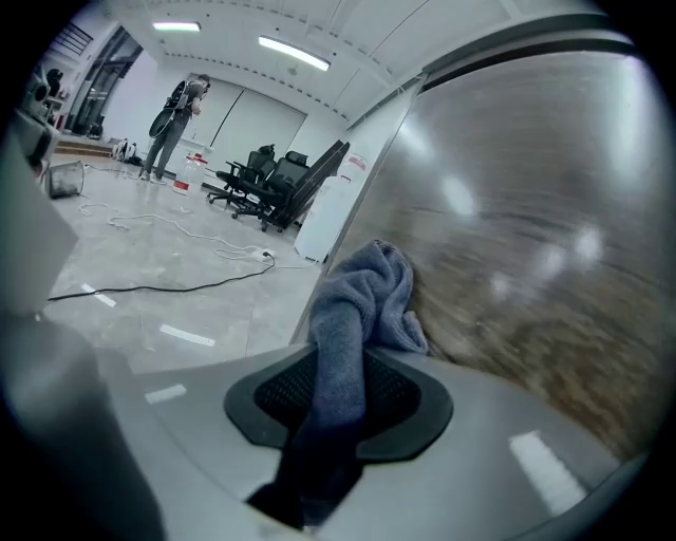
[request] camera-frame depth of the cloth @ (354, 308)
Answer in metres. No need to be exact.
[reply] Approx. 0.10 m
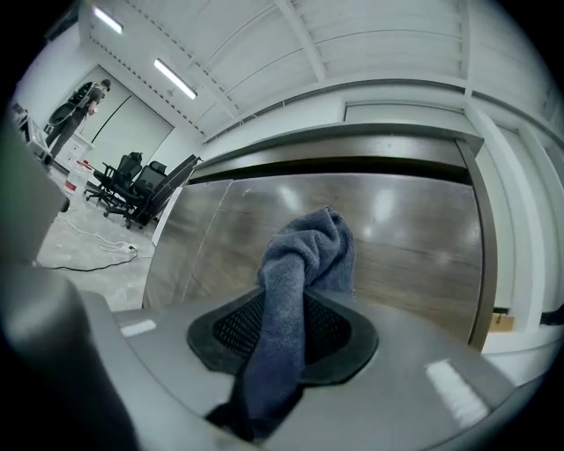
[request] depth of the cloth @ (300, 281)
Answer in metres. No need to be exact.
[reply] Approx. 0.09 m
